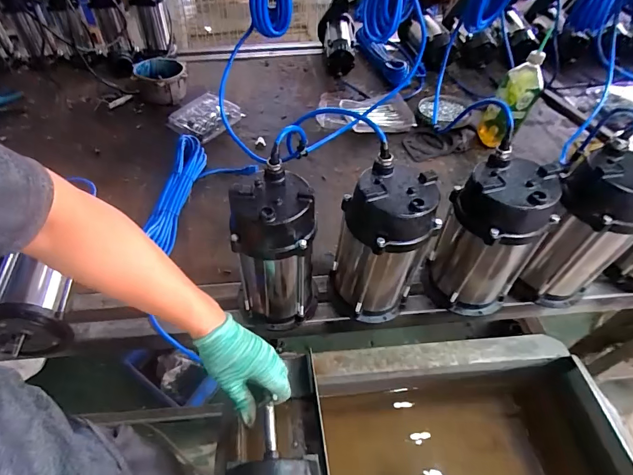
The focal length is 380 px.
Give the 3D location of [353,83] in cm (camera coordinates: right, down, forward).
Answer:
(9.8, -44.6, 114.7)

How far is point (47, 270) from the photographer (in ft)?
1.73

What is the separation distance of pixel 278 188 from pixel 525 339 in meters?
0.49

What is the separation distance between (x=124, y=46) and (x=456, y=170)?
1.00 m

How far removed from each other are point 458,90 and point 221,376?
105.3 centimetres

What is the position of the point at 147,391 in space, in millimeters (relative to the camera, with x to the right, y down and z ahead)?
(-565, 510, 1207)

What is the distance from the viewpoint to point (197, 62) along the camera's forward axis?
1.23m

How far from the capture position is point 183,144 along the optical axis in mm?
858

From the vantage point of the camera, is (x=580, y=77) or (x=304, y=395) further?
(x=580, y=77)

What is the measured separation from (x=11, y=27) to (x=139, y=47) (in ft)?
1.20

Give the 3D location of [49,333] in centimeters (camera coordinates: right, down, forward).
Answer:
(-41.7, 14.9, 54.8)

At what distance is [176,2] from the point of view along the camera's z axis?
2.08 metres

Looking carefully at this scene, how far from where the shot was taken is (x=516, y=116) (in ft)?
3.07

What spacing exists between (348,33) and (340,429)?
47.21 inches

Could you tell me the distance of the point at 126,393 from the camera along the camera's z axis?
119.7cm

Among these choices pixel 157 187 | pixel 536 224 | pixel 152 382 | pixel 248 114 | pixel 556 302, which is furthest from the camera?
pixel 152 382

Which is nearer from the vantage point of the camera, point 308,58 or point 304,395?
point 304,395

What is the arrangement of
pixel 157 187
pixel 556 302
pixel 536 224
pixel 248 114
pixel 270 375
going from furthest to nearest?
pixel 248 114 > pixel 157 187 > pixel 556 302 > pixel 536 224 > pixel 270 375

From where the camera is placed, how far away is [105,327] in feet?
2.06

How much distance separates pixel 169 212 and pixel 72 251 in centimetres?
39.0

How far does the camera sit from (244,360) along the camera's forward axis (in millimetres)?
473

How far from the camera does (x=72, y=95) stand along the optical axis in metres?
1.11
